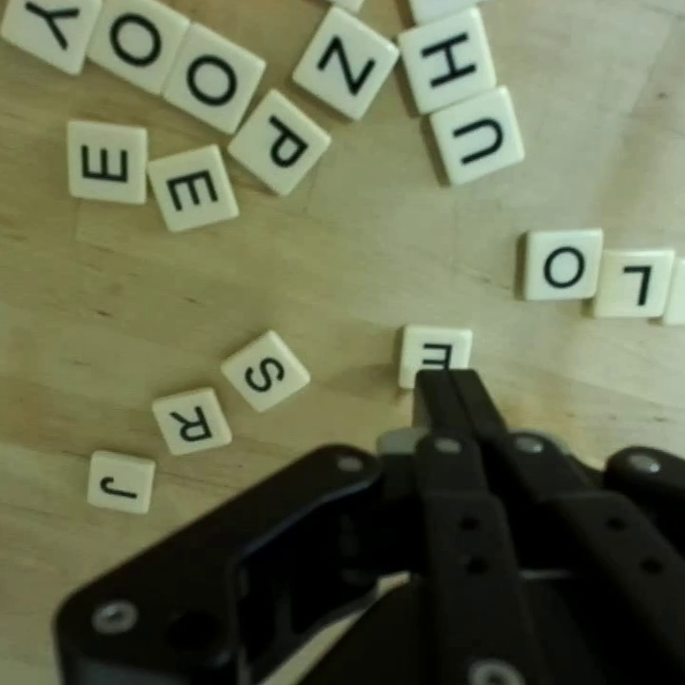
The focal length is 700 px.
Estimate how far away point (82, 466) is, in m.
0.214
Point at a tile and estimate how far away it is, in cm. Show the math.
Location: (347, 60)
Edge pixels: (311, 41), (381, 86)
Span in the image = √((381 − 311)² + (86 − 41)²) = 83 px
True span ≈ 1.9 cm
Depth = focal length × true span ÷ span in the image = 700 × 1.9 ÷ 83 = 16.0 cm
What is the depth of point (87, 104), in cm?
16.8
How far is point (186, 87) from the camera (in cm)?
16.3
